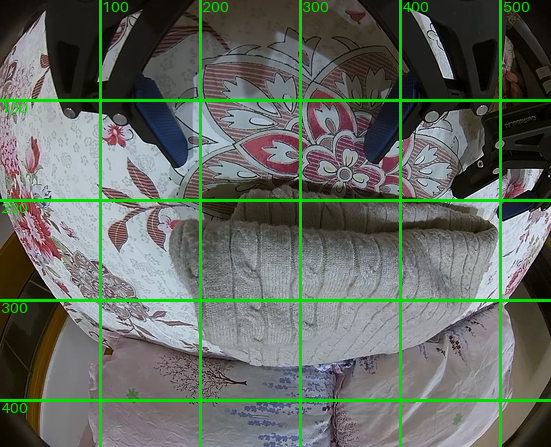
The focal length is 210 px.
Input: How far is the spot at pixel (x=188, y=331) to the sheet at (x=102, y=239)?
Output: 0.156 meters
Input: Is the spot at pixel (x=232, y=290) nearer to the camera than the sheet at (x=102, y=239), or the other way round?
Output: the spot at pixel (x=232, y=290)
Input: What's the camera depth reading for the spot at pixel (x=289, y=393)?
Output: 0.226 meters
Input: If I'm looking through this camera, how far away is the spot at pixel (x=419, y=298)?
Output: 0.097 meters
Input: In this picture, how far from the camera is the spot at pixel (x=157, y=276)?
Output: 0.166 meters
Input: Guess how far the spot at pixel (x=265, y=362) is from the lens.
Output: 0.165 meters
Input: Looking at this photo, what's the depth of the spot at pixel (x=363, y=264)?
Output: 0.090 meters
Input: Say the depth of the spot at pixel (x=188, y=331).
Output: 0.227 meters
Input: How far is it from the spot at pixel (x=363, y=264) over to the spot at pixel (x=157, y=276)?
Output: 0.167 meters
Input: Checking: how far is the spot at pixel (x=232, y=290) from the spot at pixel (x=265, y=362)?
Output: 0.128 meters
